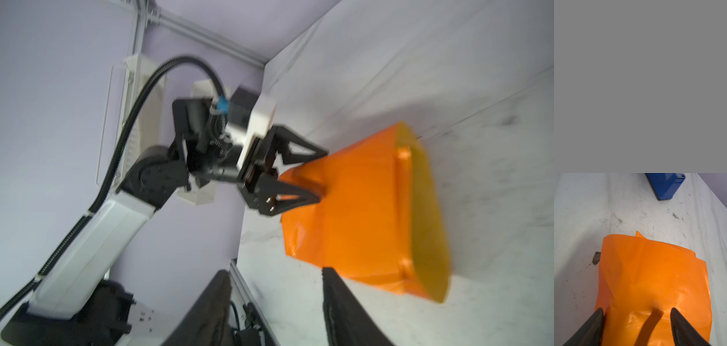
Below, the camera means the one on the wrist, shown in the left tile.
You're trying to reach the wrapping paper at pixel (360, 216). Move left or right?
right

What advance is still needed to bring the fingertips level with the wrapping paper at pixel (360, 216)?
3.9 inches

